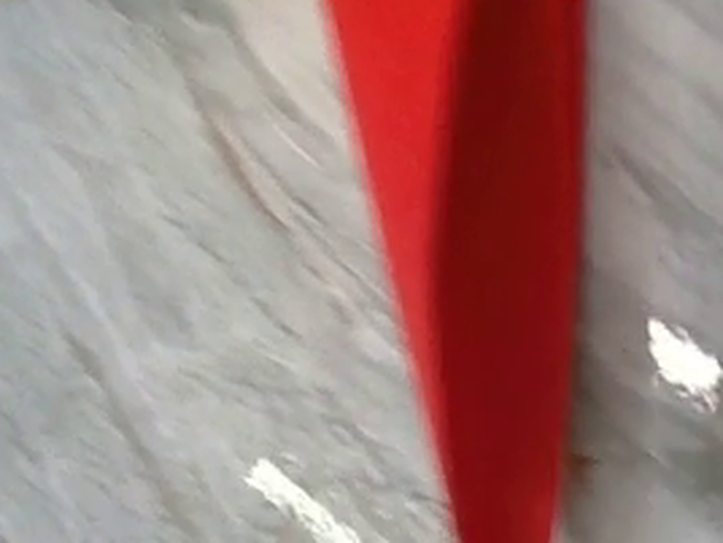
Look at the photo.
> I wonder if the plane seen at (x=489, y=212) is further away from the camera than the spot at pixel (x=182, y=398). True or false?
false
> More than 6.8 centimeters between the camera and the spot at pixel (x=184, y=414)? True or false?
true
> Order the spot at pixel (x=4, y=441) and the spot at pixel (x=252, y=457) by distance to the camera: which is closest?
Looking at the spot at pixel (x=4, y=441) and the spot at pixel (x=252, y=457), the camera sits closer to the spot at pixel (x=252, y=457).
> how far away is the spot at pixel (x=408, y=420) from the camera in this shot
The z-distance from the camera to the spot at pixel (x=408, y=420) is 13.3 centimeters.
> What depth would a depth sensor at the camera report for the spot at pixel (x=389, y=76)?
The estimated depth of the spot at pixel (x=389, y=76) from the camera is 11.9 centimeters.
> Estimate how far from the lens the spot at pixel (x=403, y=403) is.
The camera is separated from the spot at pixel (x=403, y=403) by 13.3 centimeters.
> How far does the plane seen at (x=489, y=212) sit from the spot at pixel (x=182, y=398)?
The Euclidean distance from the spot at pixel (x=182, y=398) to the plane seen at (x=489, y=212) measures 7.5 centimeters.
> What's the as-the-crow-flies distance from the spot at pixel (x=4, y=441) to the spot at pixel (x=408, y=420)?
The segment joining the spot at pixel (x=4, y=441) and the spot at pixel (x=408, y=420) has a length of 11.1 centimeters.
